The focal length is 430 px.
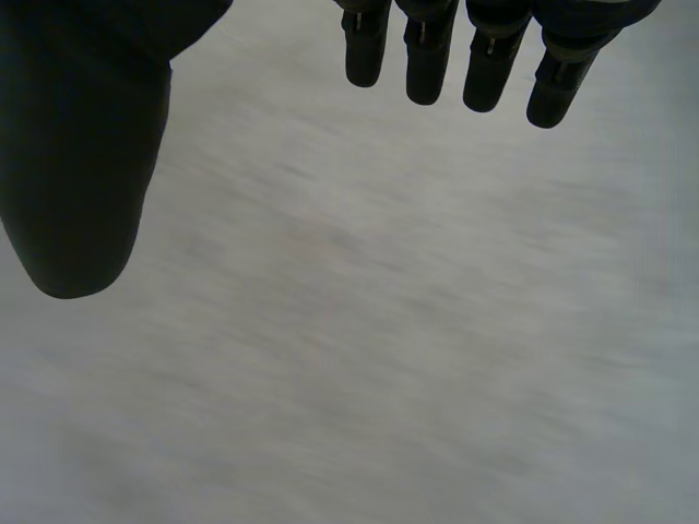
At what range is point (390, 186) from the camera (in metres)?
0.672

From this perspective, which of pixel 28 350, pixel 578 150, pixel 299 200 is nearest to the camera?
pixel 28 350

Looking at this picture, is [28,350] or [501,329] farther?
[501,329]

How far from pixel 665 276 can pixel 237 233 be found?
756 mm

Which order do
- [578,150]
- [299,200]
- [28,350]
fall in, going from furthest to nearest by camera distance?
[578,150] → [299,200] → [28,350]

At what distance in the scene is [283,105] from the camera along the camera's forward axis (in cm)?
65.7

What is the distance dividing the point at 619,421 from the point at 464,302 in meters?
0.321

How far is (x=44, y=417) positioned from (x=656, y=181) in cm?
105.8

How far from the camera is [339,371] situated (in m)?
0.585

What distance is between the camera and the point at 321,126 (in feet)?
2.183

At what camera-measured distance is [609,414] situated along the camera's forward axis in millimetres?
679

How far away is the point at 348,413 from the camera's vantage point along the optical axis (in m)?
0.575

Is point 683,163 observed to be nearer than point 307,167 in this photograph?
No

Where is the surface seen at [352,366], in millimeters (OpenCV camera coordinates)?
(9, 148, 591)

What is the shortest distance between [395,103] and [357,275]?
0.303 metres

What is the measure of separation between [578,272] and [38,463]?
0.805 m

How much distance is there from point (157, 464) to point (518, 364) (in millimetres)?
517

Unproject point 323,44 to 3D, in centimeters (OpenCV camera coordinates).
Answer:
(-3.6, -35.1, 70.1)

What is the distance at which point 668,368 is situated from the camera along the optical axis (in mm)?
729

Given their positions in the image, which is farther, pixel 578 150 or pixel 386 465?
pixel 578 150

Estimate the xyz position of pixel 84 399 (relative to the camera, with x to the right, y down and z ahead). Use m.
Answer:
(-0.307, 0.166, 0.502)

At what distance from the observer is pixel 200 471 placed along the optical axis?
51.5 cm

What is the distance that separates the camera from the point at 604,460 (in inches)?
25.87
